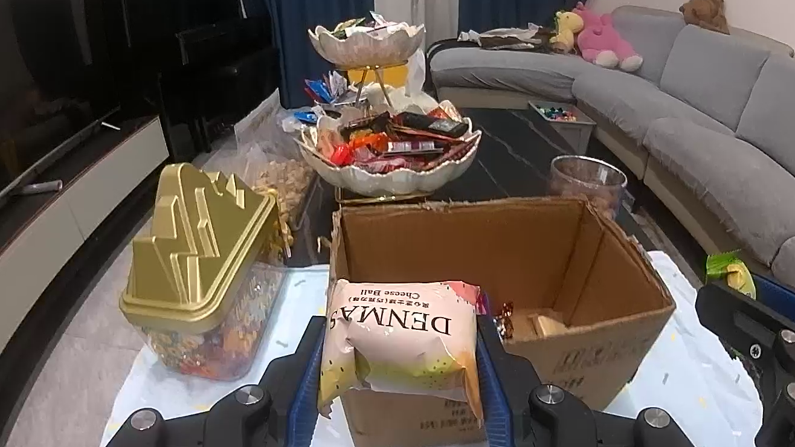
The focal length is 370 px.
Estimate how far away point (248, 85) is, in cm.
187.0
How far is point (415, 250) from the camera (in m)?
0.329
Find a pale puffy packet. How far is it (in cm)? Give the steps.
Pixel: (391, 336)
Edges: (323, 347), (475, 351)
Apparent size = √((475 - 323)² + (351 - 347)²) = 152 px
Actual size ≈ 4.1 cm
Depth = focal length · actual size / apparent size = 370 · 4.1 / 152 = 10.0 cm
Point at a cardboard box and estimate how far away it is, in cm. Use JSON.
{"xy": [592, 304], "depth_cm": 31.8}
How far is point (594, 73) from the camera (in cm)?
159.3
